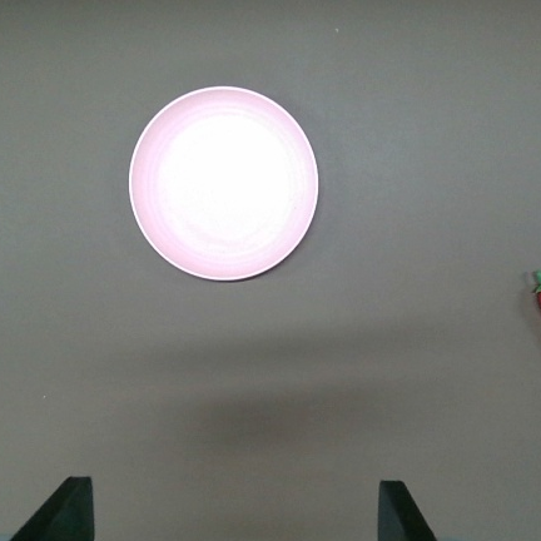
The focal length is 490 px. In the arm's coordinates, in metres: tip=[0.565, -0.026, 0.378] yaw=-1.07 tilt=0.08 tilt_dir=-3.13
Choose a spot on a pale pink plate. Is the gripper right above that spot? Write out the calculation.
Pale pink plate: pixel (223, 168)
Where the gripper would land: (271, 307)
Gap right in the image ≈ -0.049 m
Gap up in the image ≈ 0.152 m
Image right, in the arm's axes = (cos(yaw), sin(yaw)) = (cos(-1.07), sin(-1.07)) = (0.480, -0.877)
Image up, in the arm's axes = (-sin(yaw), cos(yaw)) = (0.877, 0.480)
Move = gap right × image right + gap up × image up = -0.049 × (0.480, -0.877) + 0.152 × (0.877, 0.480) = (0.110, 0.116) m
Goal = tip + move = (0.565, -0.026) + (0.110, 0.116) = (0.675, 0.090) m
Distance to move = √(0.110² + 0.116²) = 0.160 m
Lined up (within 0.02 m)? 0.160 ≥ 0.02, so no
